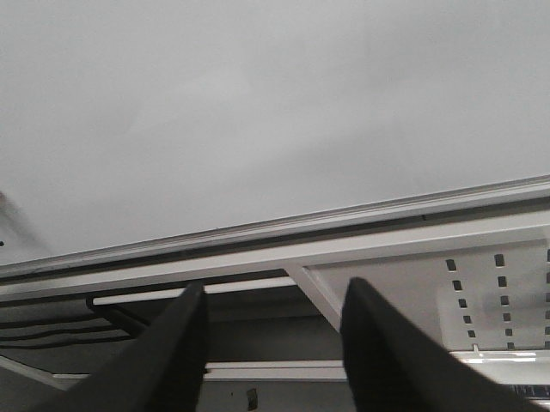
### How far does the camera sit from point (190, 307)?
Its depth is about 0.095 meters.

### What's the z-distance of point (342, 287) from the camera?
Depth: 0.451 meters.

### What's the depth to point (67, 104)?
Maybe 0.282 meters.

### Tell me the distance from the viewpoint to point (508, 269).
Depth: 0.391 meters.

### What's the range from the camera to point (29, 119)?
0.298 meters or so.

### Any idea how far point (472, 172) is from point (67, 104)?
Roughly 0.276 meters.

